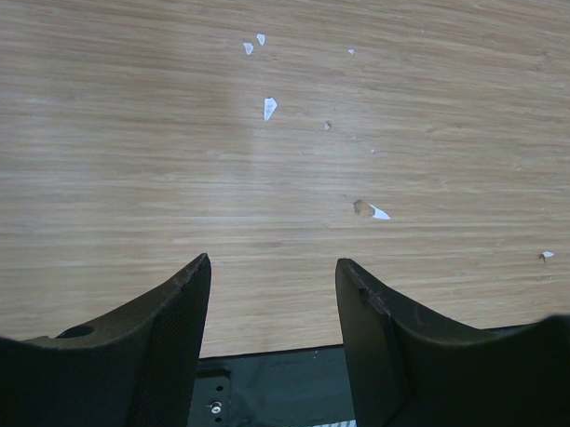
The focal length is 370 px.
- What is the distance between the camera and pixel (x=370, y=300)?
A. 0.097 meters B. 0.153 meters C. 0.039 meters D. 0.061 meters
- A
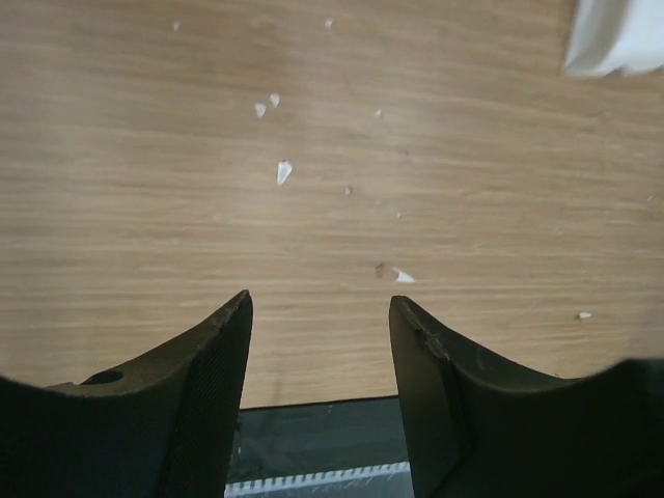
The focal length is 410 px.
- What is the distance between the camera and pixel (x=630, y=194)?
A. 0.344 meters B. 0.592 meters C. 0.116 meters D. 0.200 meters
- A
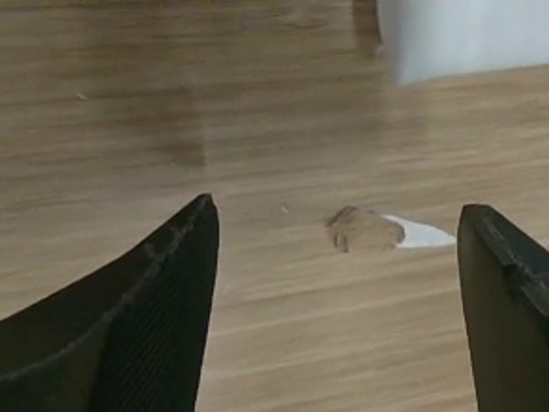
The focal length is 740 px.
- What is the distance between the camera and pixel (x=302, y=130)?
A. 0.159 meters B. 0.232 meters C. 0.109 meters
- A
